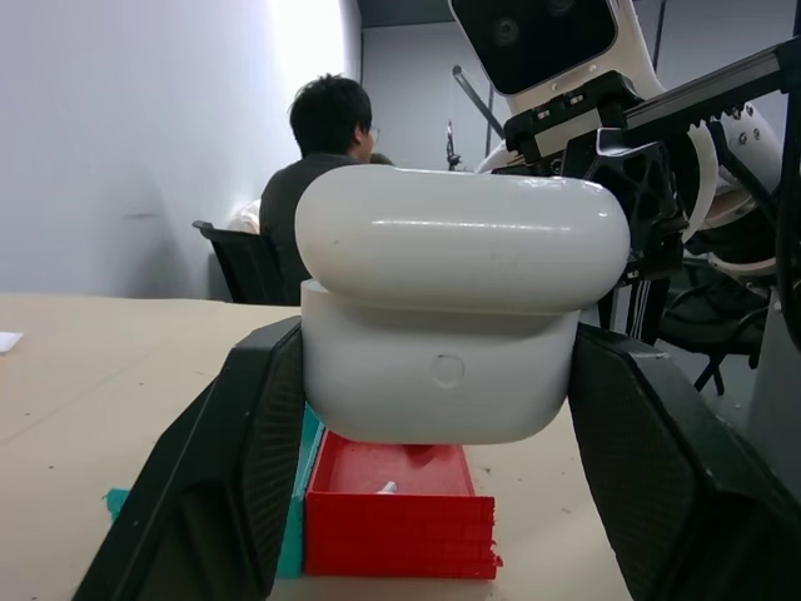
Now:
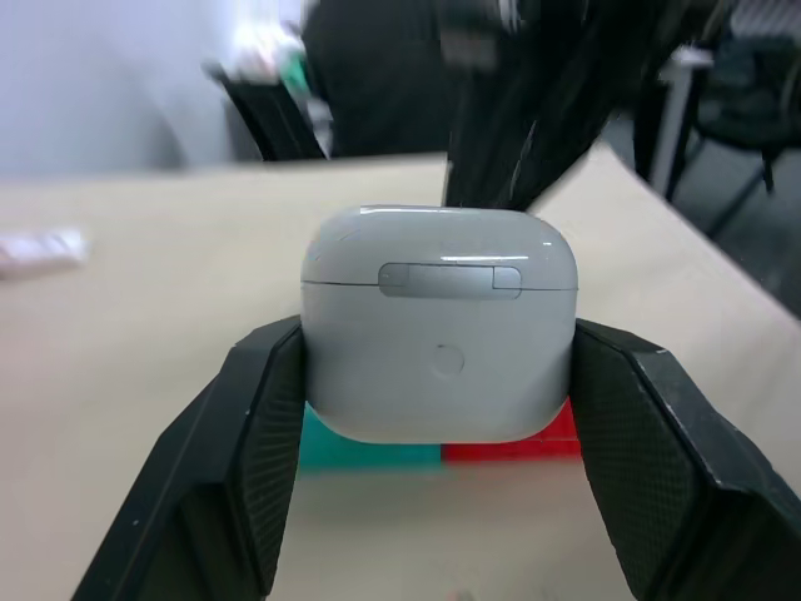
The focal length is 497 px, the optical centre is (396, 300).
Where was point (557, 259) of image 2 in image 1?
moved
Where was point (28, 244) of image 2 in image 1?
out of view
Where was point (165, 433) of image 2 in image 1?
on the gripper
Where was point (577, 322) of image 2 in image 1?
on the gripper
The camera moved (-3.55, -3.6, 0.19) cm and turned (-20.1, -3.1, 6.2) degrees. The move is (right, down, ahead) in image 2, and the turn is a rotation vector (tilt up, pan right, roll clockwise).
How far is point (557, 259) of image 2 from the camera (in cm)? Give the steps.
In image 1: it moved, so can't triangulate
Estimated depth: about 9.0 cm
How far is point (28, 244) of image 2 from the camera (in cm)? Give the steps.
In image 1: out of view, so can't triangulate
Estimated depth: about 43.7 cm
